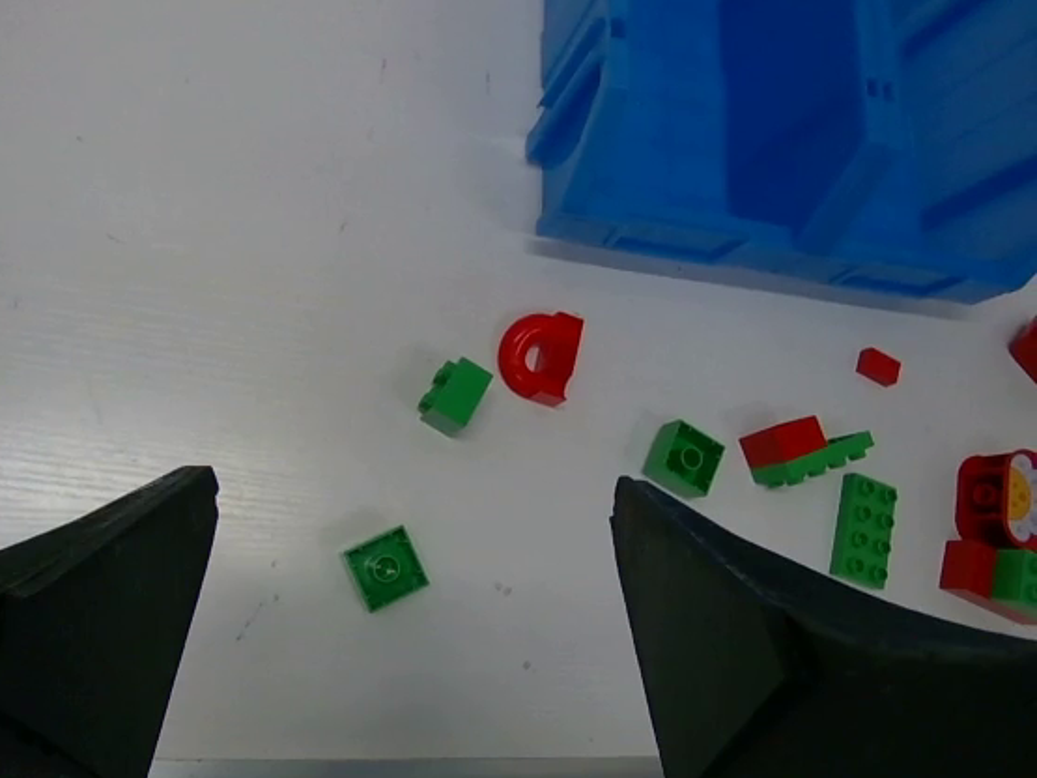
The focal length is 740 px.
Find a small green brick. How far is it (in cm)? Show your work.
Location: (453, 399)
Edge pixels: (436, 426), (472, 363)
Size in pixels = √((472 − 436)² + (426 − 363)²) = 73 px
Physical size ≈ 3.7 cm
Distance = focal length × physical size ÷ size in pixels = 740 × 3.7 ÷ 73 = 37.5 cm
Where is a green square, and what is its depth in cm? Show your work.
Location: (387, 569)
Edge pixels: (355, 584), (415, 553)
Size in pixels = √((415 − 355)² + (584 − 553)²) = 68 px
Physical size ≈ 3.3 cm
Distance = focal length × physical size ÷ size in pixels = 740 × 3.3 ÷ 68 = 35.9 cm
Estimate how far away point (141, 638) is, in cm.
11.4
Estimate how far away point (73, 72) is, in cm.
37.9
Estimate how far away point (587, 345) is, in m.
0.422
